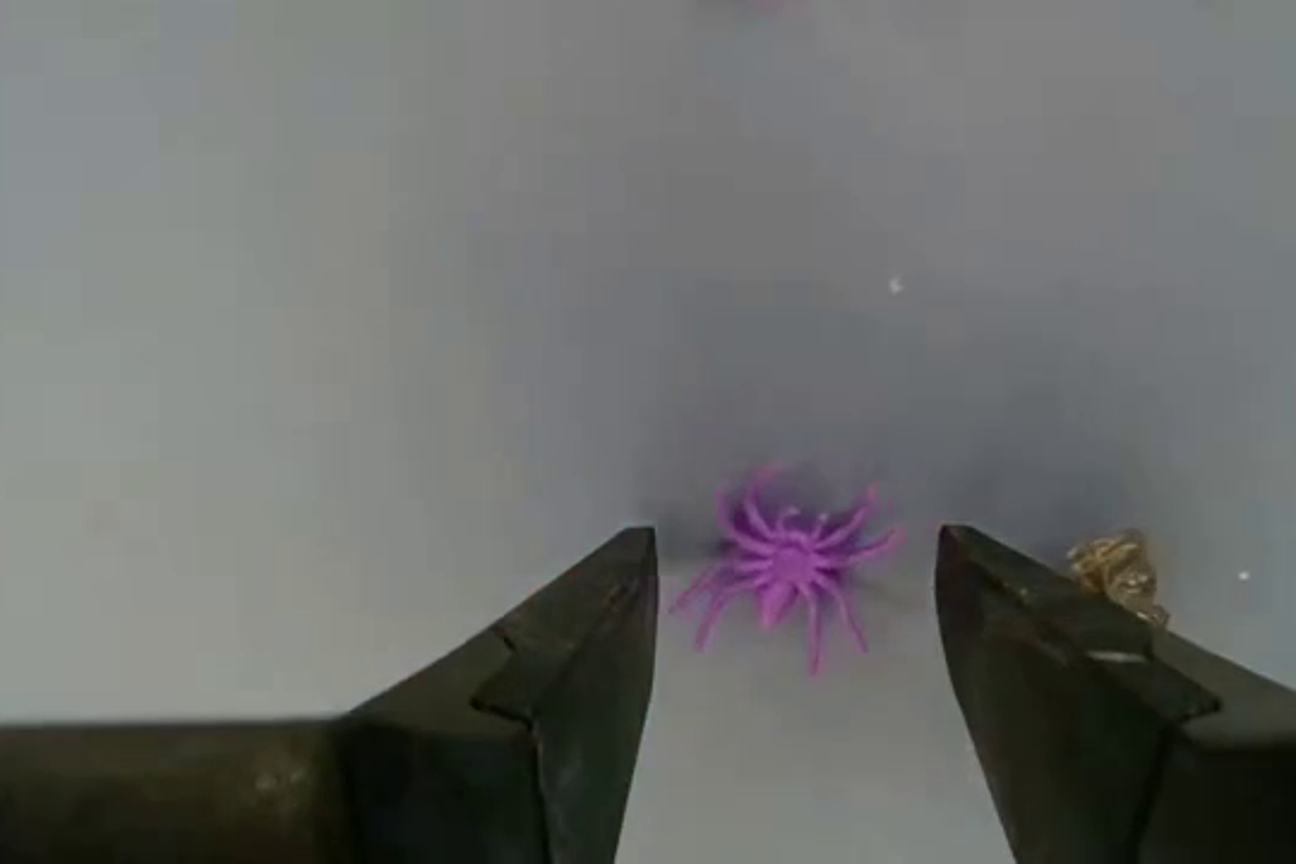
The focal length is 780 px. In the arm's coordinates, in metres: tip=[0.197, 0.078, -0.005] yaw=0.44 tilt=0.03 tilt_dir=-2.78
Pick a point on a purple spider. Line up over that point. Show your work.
Purple spider: pixel (786, 562)
Spot straight below the gripper: (803, 562)
Error right in the image ≈ -0.002 m
Error up in the image ≈ 0.000 m
Image right, in the arm's axes = (cos(yaw), sin(yaw)) = (cos(0.44), sin(0.44)) = (0.905, 0.426)
Image up, in the arm's axes = (-sin(yaw), cos(yaw)) = (-0.426, 0.905)
Move = error right * image right + error up * image up = -0.002 * (0.905, 0.426) + 0.000 * (-0.426, 0.905) = (-0.002, -0.001) m
Goal = tip + move = (0.197, 0.078) + (-0.002, -0.001) = (0.195, 0.077) m
Length of the move = sqrt((-0.002)^2 + (-0.001)^2) = 0.002 m
Already lined up (within 0.02 m)? 0.002 < 0.02, so yes
